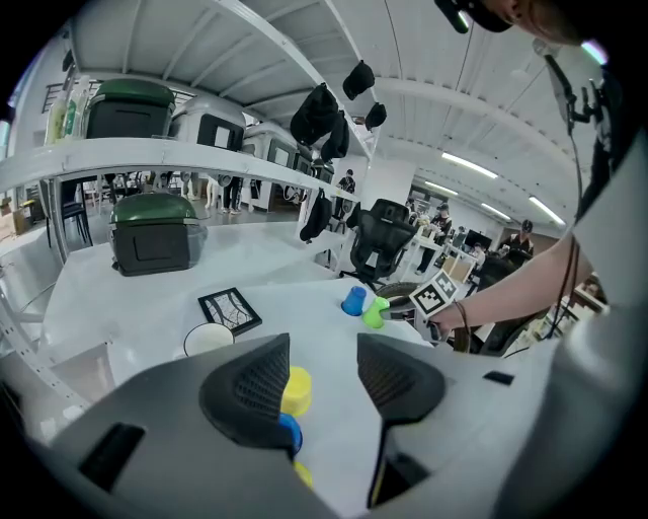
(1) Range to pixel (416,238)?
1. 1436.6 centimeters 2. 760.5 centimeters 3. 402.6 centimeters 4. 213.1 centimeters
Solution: 4. 213.1 centimeters
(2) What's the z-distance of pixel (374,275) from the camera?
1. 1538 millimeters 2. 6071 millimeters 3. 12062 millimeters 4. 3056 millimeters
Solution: 1. 1538 millimeters
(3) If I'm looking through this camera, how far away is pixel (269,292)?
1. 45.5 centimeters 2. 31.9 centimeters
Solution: 1. 45.5 centimeters
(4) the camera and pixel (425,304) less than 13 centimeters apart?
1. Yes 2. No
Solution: 2. No
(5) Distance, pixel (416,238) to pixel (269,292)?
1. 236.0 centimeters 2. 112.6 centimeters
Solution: 1. 236.0 centimeters
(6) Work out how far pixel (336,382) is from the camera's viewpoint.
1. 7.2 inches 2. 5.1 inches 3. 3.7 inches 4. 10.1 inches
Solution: 4. 10.1 inches
